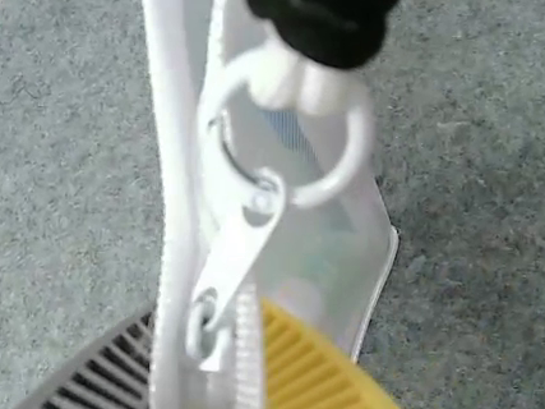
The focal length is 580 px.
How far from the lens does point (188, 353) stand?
10.8 cm

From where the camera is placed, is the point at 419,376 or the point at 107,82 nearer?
the point at 419,376

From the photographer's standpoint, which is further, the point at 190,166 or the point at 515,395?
the point at 515,395

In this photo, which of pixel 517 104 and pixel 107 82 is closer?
pixel 517 104

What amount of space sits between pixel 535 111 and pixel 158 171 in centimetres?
20.3

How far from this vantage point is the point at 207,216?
11.7 cm

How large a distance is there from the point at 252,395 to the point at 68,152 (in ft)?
1.00

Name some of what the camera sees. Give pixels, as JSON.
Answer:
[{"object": "white ring", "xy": [338, 152]}]

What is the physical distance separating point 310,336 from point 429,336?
0.582ft

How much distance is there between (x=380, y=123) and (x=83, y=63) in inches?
8.08

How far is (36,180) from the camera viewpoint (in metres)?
0.37

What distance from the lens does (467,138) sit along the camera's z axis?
0.29 meters

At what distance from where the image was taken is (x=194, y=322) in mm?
111

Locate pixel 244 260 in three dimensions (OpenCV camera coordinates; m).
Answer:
(-0.006, 0.011, 0.116)

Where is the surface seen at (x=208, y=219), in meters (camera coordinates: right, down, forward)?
(-0.013, 0.003, 0.117)

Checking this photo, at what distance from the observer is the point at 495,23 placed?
30.6 centimetres

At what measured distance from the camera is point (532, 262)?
27.2cm

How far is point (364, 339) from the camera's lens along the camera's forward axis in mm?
284
